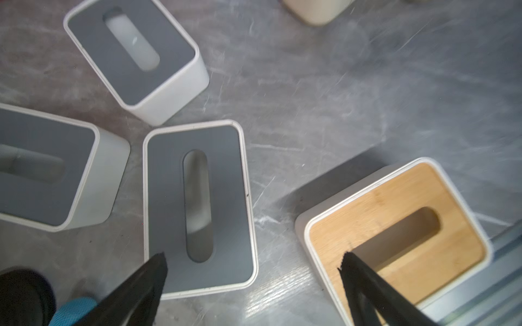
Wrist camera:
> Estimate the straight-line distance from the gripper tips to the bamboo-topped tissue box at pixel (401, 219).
About 19.6cm from the bamboo-topped tissue box at pixel (401, 219).
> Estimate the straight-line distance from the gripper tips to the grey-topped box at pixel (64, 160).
About 26.6cm from the grey-topped box at pixel (64, 160).
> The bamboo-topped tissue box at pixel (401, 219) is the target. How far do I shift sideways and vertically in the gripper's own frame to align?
To center the bamboo-topped tissue box at pixel (401, 219) on the tool axis, the gripper moves 16.3cm right and 5.9cm down.
